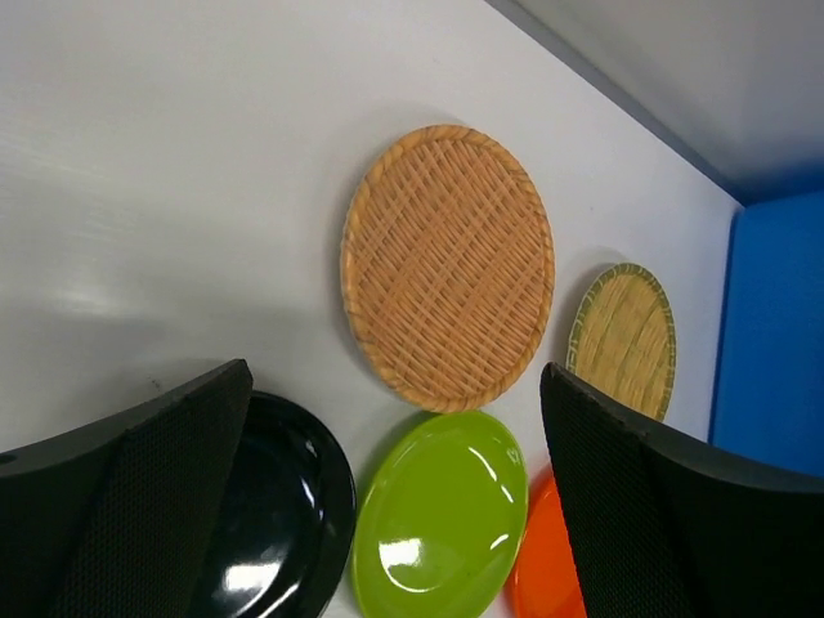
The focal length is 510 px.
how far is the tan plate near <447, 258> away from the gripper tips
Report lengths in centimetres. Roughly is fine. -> 18
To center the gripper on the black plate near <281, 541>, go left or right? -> left
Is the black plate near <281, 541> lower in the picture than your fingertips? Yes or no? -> yes
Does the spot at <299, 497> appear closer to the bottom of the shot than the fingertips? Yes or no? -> yes
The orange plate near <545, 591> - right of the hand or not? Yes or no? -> yes
